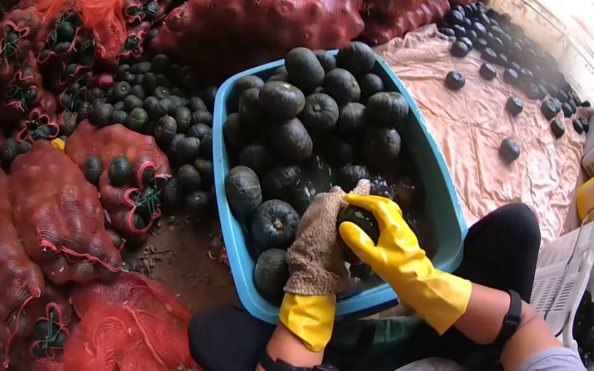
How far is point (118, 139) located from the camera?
29.67 inches

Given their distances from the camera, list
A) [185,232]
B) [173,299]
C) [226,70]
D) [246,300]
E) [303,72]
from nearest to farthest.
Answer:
[246,300]
[303,72]
[173,299]
[185,232]
[226,70]

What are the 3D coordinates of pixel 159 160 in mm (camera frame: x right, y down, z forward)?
(-474, -92, 770)

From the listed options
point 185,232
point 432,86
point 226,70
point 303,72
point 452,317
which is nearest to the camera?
point 452,317

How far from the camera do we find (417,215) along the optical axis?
508mm

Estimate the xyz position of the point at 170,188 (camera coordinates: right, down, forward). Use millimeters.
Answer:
(-445, 5, 804)

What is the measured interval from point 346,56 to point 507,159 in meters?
0.74

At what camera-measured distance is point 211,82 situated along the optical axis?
102.3 centimetres

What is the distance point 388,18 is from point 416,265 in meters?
1.11

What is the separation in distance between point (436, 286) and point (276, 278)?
273 mm

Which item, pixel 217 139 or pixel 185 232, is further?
pixel 185 232

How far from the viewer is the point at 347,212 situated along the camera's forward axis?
0.35 m

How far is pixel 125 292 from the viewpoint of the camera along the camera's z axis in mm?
639

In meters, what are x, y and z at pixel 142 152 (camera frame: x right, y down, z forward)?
(-0.526, -0.120, 0.736)

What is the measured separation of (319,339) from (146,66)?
4.209ft

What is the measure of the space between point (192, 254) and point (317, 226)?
0.59m

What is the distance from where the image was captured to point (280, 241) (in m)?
0.48

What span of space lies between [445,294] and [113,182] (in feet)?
2.88

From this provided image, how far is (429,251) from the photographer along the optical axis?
0.47 metres

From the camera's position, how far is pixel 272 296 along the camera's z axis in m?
0.43

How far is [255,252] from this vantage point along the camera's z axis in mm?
491

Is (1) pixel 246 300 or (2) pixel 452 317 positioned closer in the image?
(2) pixel 452 317

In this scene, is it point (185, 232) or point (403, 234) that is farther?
point (185, 232)
